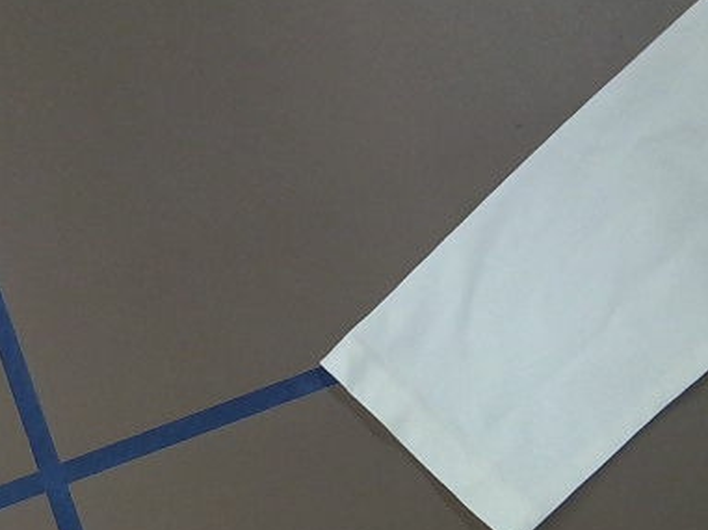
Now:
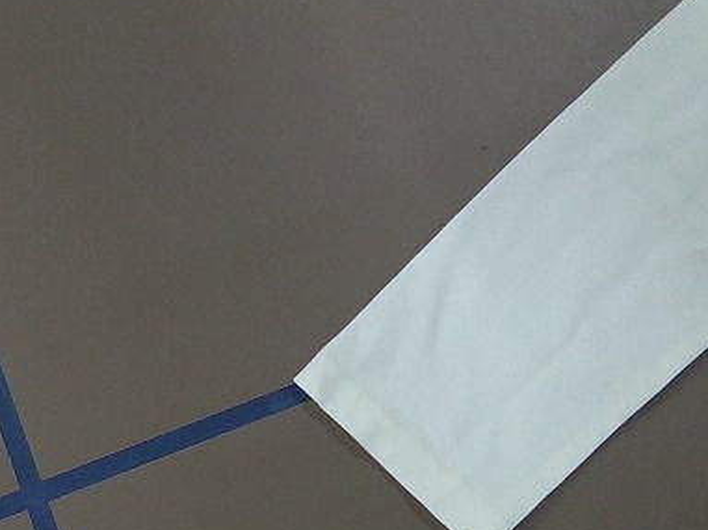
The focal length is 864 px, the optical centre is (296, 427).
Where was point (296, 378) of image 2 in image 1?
[323, 361]
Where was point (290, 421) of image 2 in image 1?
[317, 405]
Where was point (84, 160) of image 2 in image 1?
[106, 134]
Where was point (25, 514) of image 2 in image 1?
[43, 496]
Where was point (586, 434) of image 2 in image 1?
[621, 422]
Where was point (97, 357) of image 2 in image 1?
[118, 337]
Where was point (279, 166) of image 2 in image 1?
[307, 142]
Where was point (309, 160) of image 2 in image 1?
[338, 136]
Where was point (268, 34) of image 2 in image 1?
[297, 5]
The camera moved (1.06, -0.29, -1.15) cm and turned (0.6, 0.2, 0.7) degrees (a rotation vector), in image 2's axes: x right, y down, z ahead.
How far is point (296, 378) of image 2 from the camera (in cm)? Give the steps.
Same point in image 1: (323, 361)
Lens distortion: small
Without the rotation = (323, 361) rotated by (-0.6, -0.2, -0.7) degrees = (319, 370)
Parallax in x = 319 - 296 = 23 px
Pixels from centre = 319 - 296 = 23 px
Depth = (focal length * move right - pixels from centre * move ahead) / parallax = (864 * 1.06 - 23 * (-1.15)) / 23 = (915.84 - (-26.45)) / 23 = 942.29 / 23 = 41.0 cm
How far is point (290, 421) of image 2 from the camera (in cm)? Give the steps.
Same point in image 1: (317, 405)
Lens distortion: small
Without the rotation = (317, 405) rotated by (-0.6, -0.2, -0.7) degrees = (314, 414)
Parallax in x = 314 - 290 = 24 px
Pixels from centre = 314 - 296 = 18 px
Depth = (focal length * move right - pixels from centre * move ahead) / parallax = (864 * 1.06 - 18 * (-1.15)) / 24 = (915.84 - (-20.7)) / 24 = 936.54 / 24 = 39.0 cm
